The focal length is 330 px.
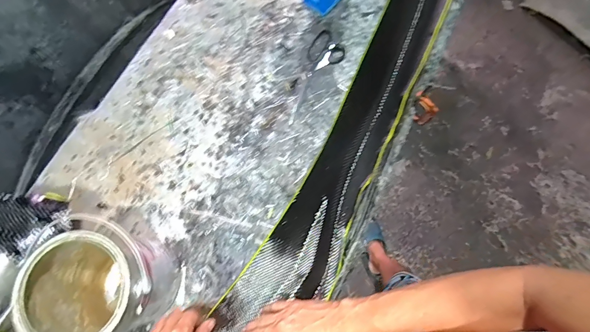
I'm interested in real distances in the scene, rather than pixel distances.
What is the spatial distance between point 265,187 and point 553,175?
1.452m

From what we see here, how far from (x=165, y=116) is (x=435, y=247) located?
1.189 meters

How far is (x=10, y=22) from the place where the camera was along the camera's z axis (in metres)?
1.110

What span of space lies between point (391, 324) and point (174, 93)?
65.2cm

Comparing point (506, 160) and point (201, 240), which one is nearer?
point (201, 240)

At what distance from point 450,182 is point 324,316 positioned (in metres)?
1.240

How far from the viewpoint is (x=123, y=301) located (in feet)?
1.538

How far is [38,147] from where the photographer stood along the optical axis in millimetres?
1257

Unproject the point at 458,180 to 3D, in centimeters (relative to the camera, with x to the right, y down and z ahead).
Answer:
(73.4, 6.6, 149.5)

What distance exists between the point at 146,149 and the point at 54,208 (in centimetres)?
21.3

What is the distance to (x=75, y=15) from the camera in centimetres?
126.3

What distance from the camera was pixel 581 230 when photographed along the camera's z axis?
1405 millimetres

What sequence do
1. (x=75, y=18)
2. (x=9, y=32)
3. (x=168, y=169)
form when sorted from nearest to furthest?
(x=168, y=169) < (x=9, y=32) < (x=75, y=18)

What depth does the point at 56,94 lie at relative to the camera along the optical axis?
4.160 feet

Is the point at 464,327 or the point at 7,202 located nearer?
the point at 464,327

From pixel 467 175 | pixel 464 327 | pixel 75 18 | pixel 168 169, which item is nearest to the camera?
pixel 464 327

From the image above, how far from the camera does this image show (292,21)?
81.7 cm

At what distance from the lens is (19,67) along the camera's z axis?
116.2 centimetres

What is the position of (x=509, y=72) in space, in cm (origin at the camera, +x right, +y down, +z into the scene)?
(105.2, -46.0, 163.4)

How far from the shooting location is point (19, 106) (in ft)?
3.890

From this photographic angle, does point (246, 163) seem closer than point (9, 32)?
Yes

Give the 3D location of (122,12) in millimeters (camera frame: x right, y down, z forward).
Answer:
(-717, -639, 1381)

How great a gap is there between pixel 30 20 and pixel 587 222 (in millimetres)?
2307
